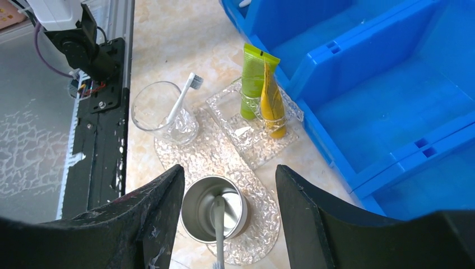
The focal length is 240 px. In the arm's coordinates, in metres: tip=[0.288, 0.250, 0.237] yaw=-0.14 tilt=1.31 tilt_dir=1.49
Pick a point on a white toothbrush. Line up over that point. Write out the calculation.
White toothbrush: at (195, 80)
Going straight down, the gripper lands at: (266, 214)
Gap right in the image ≈ -0.060 m
Gap up in the image ≈ 0.132 m
Image right, in the arm's axes = (cos(yaw), sin(yaw)) = (cos(-0.14), sin(-0.14)) = (0.990, -0.140)
Image up, in the arm's axes = (-sin(yaw), cos(yaw)) = (0.140, 0.990)
Move = gap right × image right + gap up × image up = -0.060 × (0.990, -0.140) + 0.132 × (0.140, 0.990) = (-0.041, 0.139) m
Target = tip + move = (0.288, 0.250) + (-0.041, 0.139) = (0.247, 0.389) m
Distance to move = √((-0.041)² + 0.139²) = 0.145 m
Lined up already (within 0.02 m)? 0.145 ≥ 0.02, so no
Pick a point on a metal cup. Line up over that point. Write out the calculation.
Metal cup: at (213, 186)
Going straight down, the gripper lands at: (266, 214)
Gap right in the image ≈ -0.062 m
Gap up in the image ≈ 0.031 m
Image right, in the arm's axes = (cos(yaw), sin(yaw)) = (cos(-0.14), sin(-0.14)) = (0.990, -0.140)
Image up, in the arm's axes = (-sin(yaw), cos(yaw)) = (0.140, 0.990)
Move = gap right × image right + gap up × image up = -0.062 × (0.990, -0.140) + 0.031 × (0.140, 0.990) = (-0.057, 0.039) m
Target = tip + move = (0.288, 0.250) + (-0.057, 0.039) = (0.231, 0.289) m
Distance to move = √((-0.057)² + 0.039²) = 0.069 m
Lined up already (within 0.02 m)? 0.069 ≥ 0.02, so no
